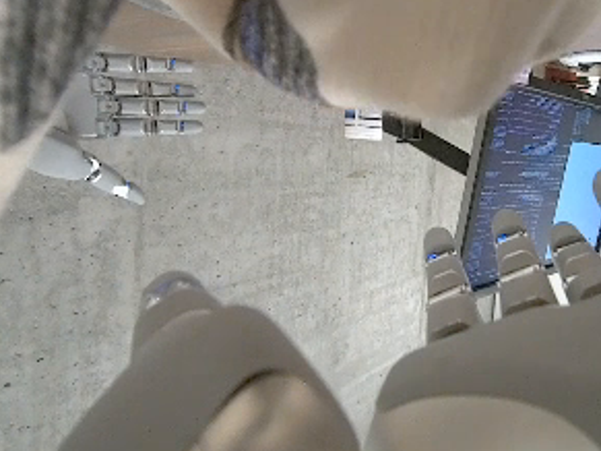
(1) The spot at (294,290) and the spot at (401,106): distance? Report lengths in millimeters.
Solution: 1375 mm.
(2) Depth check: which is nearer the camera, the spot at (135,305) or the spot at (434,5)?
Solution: The spot at (434,5).
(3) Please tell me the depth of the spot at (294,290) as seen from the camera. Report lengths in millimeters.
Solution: 1439 mm.
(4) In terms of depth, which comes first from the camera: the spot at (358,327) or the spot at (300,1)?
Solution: The spot at (300,1).
